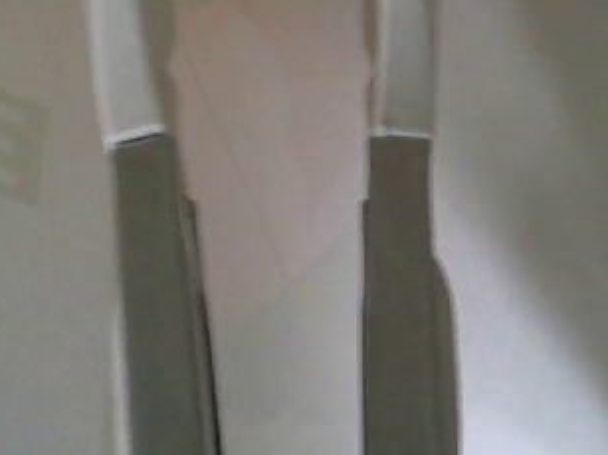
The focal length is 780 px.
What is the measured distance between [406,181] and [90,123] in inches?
6.89

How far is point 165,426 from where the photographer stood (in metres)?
0.079

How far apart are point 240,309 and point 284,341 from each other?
0.054 feet

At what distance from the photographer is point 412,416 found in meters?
0.080

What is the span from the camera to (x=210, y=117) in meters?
0.220

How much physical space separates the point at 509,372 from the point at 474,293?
0.067ft

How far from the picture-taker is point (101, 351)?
0.812ft

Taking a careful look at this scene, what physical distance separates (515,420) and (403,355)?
0.363 feet

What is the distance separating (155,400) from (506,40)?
0.129m

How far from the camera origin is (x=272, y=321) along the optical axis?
0.702 ft

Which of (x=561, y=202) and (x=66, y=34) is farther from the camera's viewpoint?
(x=66, y=34)

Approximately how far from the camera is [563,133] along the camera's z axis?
0.173m

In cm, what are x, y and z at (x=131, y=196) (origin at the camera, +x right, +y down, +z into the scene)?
(-1.9, -0.3, 8.8)

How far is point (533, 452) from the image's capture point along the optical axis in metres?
0.179

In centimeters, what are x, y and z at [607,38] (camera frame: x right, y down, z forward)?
(6.3, -3.9, 16.8)

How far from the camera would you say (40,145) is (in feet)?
0.838

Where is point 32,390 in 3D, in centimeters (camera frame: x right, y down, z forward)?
(-9.6, 5.8, 26.7)

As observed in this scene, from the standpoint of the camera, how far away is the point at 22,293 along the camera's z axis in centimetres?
26.5

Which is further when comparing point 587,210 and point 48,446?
point 48,446

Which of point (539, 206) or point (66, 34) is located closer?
point (539, 206)

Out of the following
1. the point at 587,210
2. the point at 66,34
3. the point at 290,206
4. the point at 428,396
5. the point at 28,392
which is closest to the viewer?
the point at 428,396

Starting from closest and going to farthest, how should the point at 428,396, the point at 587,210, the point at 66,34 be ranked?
the point at 428,396, the point at 587,210, the point at 66,34

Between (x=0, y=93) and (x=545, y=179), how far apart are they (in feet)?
0.597
